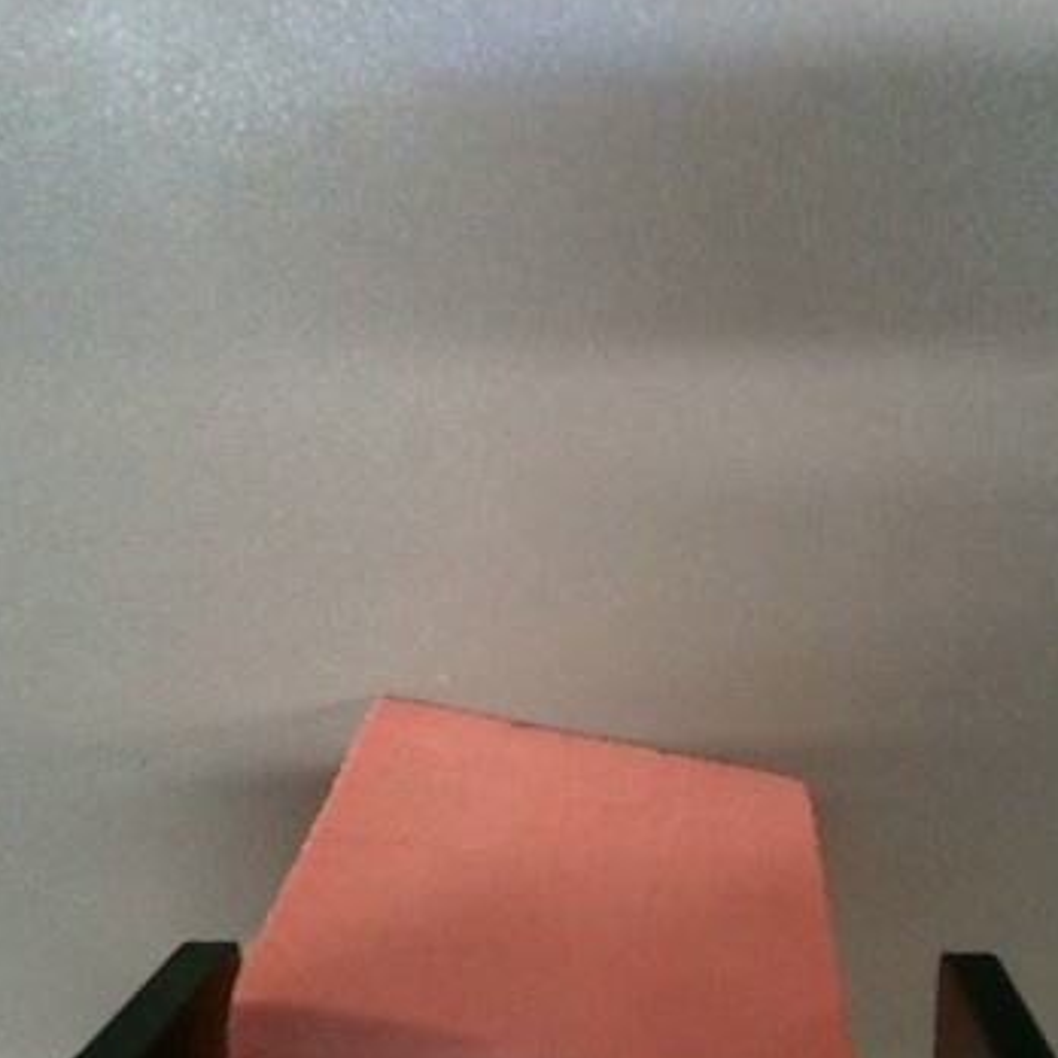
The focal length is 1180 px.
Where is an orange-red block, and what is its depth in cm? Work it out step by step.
Position in the image: (539, 1016)
Opposite edges: (241, 985), (847, 1035)
Size in the image = sqrt((847 - 241)**2 + (1035 - 985)**2) = 608 px
Real size ~ 6.1 cm
Depth = focal length * real size / size in the image = 1180 * 6.1 / 608 = 11.8 cm
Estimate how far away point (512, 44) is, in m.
0.132
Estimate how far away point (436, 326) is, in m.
0.145
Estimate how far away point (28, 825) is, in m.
0.172
